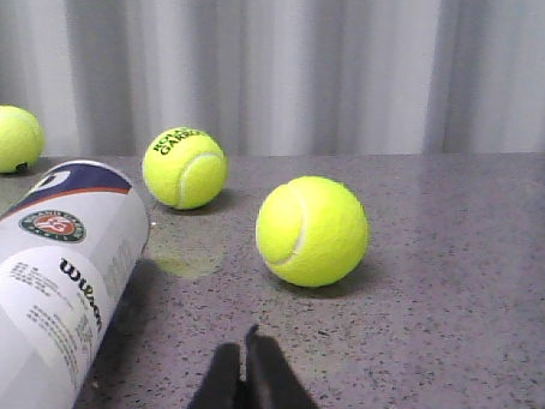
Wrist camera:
Need the left-right offset of the tennis ball @ (313, 229) wrt the fingertips. Roughly is fine.
39 millimeters right.
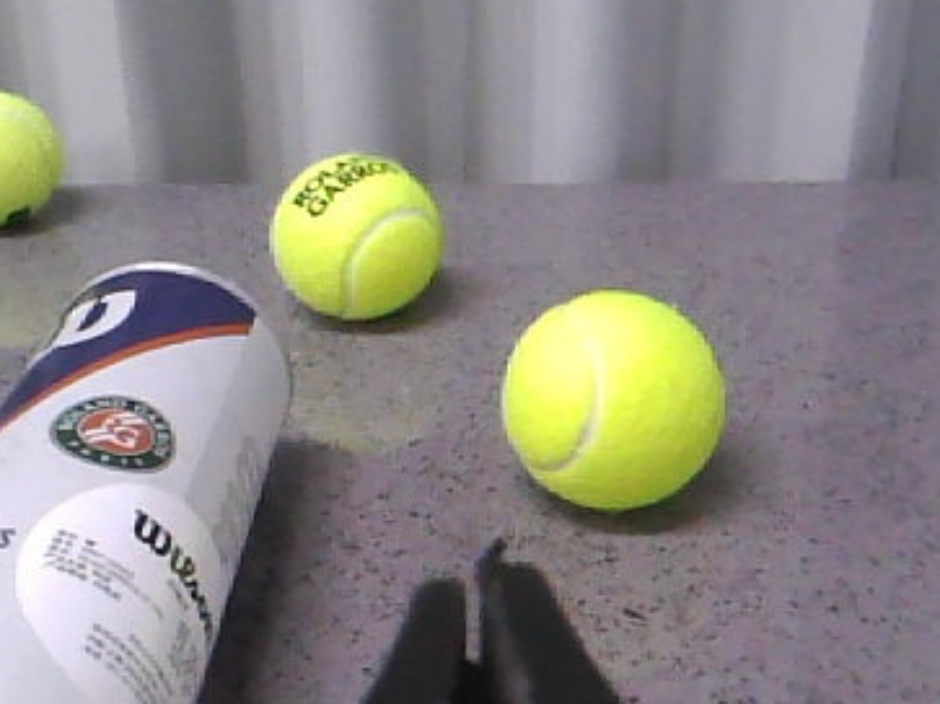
Need the left-right offset of the tennis ball @ (612, 394) wrt the fingertips. Roughly is fine.
40 millimeters right.
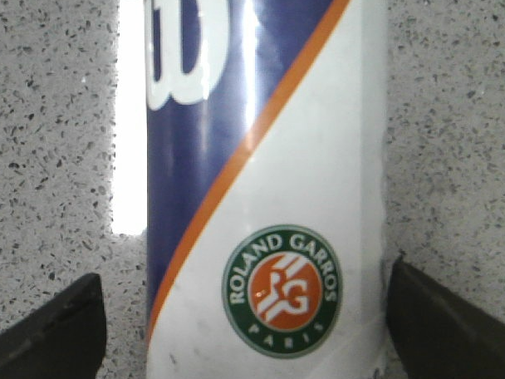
Need the left-right offset of the can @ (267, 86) wrt the fingertips. Roughly is fine.
3 millimeters right.
